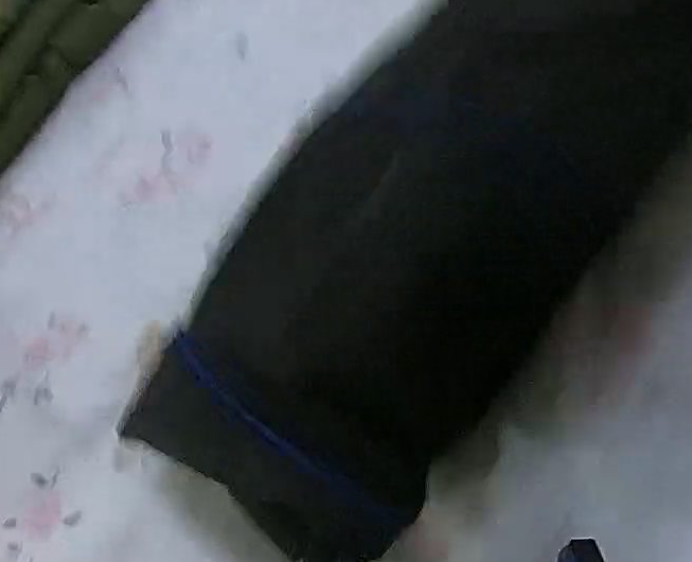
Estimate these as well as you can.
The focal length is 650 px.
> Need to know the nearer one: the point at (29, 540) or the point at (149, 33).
the point at (29, 540)
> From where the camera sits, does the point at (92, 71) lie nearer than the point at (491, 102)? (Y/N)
N
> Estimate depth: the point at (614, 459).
0.135 m
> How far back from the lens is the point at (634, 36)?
0.148 m
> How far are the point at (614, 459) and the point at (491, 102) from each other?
0.088 m
